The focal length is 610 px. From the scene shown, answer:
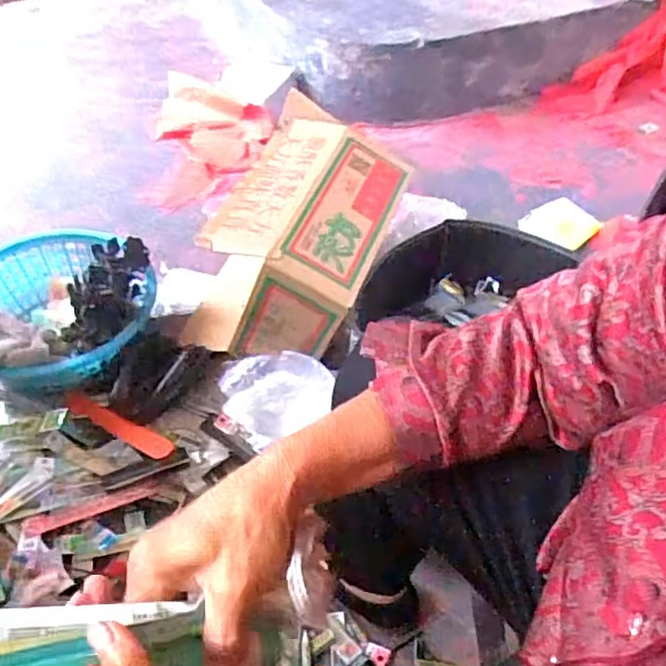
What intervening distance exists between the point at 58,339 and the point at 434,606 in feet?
2.104

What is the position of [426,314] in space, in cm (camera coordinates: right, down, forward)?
(14.6, -1.8, 98.8)

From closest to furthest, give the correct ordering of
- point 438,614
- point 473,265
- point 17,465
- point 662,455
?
point 662,455 < point 438,614 < point 17,465 < point 473,265

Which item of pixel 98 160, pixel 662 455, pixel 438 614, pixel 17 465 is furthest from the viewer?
pixel 98 160

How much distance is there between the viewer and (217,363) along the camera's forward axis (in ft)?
3.085

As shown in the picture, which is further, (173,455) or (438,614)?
(173,455)

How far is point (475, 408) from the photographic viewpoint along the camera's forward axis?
0.345 m

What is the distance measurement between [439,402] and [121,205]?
1.112 m

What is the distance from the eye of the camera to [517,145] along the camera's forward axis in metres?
1.400

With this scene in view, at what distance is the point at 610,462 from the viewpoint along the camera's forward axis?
0.847ft

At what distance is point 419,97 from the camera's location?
151.2cm

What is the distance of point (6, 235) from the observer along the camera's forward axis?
125.5 cm

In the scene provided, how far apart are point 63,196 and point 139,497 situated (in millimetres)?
739

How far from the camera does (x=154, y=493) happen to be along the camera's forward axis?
0.813m

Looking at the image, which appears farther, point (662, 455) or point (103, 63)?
point (103, 63)

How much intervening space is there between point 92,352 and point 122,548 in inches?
11.33

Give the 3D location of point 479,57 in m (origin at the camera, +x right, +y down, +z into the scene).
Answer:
(0.304, -0.551, 1.413)

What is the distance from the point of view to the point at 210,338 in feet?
3.202

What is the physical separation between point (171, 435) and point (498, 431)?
62.7cm

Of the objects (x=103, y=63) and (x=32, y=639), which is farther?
(x=103, y=63)

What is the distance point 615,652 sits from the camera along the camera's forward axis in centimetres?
21.8

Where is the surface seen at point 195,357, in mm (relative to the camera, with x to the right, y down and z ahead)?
(-206, 45, 921)

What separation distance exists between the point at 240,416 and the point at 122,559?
25.4 cm
